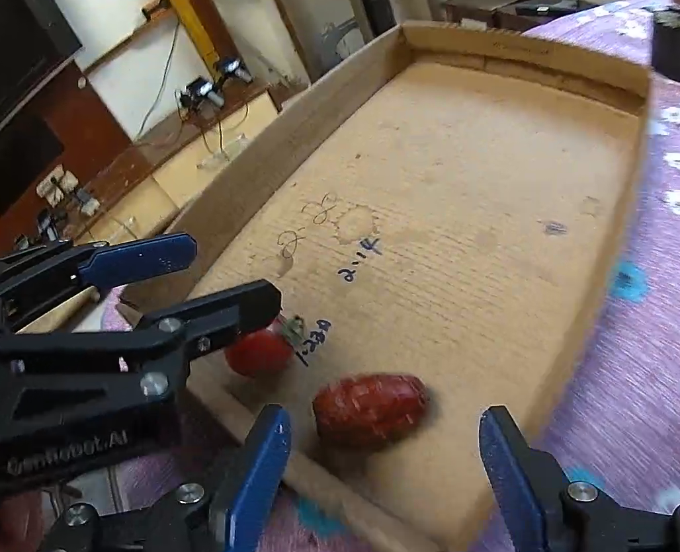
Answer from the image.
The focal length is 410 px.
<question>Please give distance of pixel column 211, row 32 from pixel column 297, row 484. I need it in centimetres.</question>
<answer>~197.4 cm</answer>
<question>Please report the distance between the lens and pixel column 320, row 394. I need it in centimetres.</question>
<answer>The depth is 15.2 cm.</answer>
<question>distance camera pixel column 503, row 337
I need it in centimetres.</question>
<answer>Approximately 16.1 cm.</answer>
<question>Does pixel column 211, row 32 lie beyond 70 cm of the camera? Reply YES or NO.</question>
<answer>YES</answer>
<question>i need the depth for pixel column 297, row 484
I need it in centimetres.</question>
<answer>11.8 cm from the camera.</answer>
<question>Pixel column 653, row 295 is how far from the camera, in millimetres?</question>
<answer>Looks like 148 mm.</answer>
